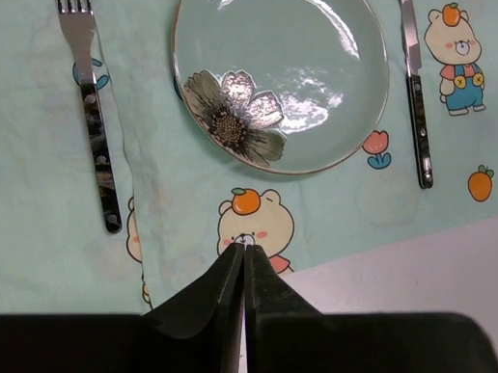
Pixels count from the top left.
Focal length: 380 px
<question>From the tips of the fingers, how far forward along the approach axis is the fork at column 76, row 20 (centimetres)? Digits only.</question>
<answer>21.1</answer>
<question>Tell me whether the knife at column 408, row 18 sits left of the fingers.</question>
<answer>no</answer>
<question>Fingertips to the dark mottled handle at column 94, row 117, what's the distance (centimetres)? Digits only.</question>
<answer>20.1</answer>
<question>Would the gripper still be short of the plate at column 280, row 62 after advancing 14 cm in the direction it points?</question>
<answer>yes</answer>
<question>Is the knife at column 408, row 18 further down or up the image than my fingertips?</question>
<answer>up</answer>
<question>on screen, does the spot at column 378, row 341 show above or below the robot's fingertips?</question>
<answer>below</answer>
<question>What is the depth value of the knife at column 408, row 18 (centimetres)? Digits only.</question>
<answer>38.0</answer>
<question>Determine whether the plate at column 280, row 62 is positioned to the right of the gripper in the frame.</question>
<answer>yes</answer>
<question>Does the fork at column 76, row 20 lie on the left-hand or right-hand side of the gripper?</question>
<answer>left</answer>
